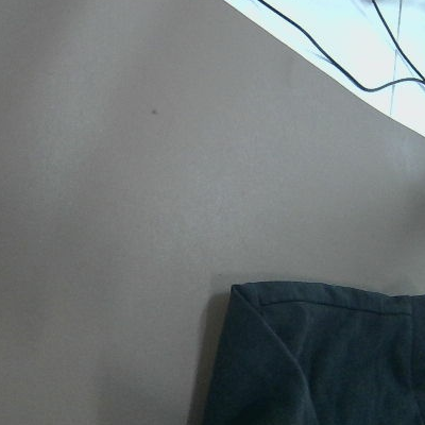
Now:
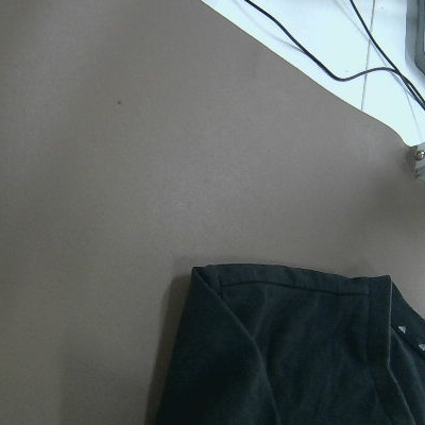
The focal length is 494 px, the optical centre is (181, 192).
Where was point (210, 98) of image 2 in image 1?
[246, 108]
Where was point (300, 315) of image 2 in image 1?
[341, 335]
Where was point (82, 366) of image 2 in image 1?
[119, 390]
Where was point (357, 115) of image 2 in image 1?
[393, 125]
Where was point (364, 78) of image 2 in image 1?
[392, 88]
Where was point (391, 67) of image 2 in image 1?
[419, 77]
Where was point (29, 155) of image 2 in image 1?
[64, 166]
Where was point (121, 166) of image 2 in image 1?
[157, 178]
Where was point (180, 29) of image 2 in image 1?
[214, 37]
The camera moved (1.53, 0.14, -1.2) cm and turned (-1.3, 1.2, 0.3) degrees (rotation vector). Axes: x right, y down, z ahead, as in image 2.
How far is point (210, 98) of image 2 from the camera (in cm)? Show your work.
In image 1: (246, 108)
Lens distortion: small
Corrected for the turn = (246, 108) rotated by (1.3, -1.2, -0.3) degrees = (235, 96)
Parallax in x = 235 - 210 = 25 px
Pixels from centre = 235 - 181 = 54 px
Depth = (focal length * move right - pixels from centre * move ahead) / parallax = (494 * 1.53 - 54 * (-1.2)) / 25 = (755.82 - (-64.8)) / 25 = 820.62 / 25 = 32.8 cm
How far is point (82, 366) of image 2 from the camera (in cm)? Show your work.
In image 1: (119, 390)
Lens distortion: small
Corrected for the turn = (119, 390) rotated by (1.3, -1.2, -0.3) degrees = (110, 378)
Parallax in x = 110 - 82 = 28 px
Pixels from centre = 110 - 181 = -71 px
Depth = (focal length * move right - pixels from centre * move ahead) / parallax = (494 * 1.53 - (-71) * (-1.2)) / 28 = (755.82 - 85.2) / 28 = 670.62 / 28 = 24.0 cm
